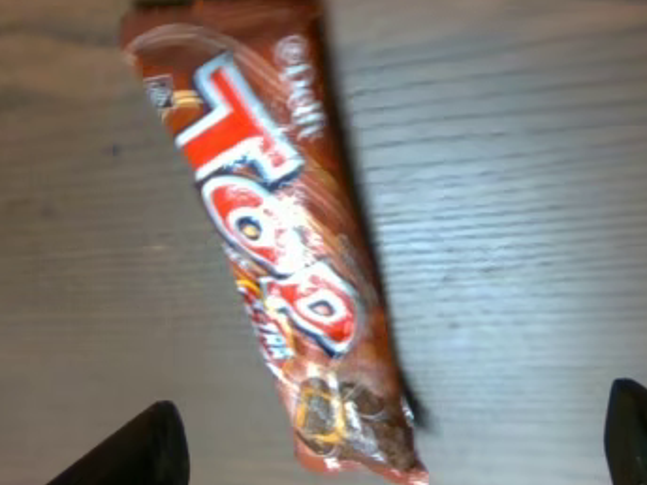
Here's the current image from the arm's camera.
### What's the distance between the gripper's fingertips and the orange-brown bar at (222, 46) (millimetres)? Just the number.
98

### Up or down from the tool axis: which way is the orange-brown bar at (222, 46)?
up

